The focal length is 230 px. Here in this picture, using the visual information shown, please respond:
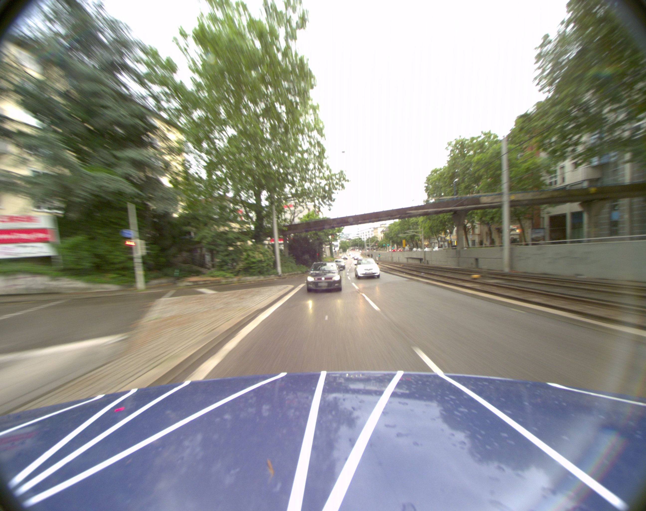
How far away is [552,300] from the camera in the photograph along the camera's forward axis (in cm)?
802

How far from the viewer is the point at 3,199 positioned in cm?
1989

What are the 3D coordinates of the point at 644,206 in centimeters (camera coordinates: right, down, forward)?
(3176, -507, 2252)

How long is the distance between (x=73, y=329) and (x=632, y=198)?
41.0 meters

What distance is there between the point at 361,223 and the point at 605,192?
2184cm

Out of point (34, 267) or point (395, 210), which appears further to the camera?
point (395, 210)

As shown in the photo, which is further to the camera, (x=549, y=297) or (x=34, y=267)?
(x=34, y=267)

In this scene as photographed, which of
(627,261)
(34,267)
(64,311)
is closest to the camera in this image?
(64,311)

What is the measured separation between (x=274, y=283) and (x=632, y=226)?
119ft

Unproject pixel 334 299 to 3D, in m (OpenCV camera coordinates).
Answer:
(0.41, 1.68, 9.21)

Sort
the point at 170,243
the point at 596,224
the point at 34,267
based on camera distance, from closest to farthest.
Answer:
the point at 34,267 < the point at 170,243 < the point at 596,224

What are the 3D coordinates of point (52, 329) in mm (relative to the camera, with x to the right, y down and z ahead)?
(-7265, 1918, 6064)

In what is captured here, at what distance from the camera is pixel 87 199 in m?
12.4

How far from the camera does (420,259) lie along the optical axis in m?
42.8

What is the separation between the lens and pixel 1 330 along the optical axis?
6146 millimetres

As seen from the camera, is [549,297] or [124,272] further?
[124,272]

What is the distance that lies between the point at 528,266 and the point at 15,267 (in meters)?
29.9

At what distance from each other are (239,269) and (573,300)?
18511 millimetres

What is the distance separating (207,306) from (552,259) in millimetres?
18277

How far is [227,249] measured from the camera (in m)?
16.8

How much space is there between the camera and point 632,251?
9.59 meters

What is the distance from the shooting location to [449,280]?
51.2 feet

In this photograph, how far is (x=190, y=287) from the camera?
14696 millimetres
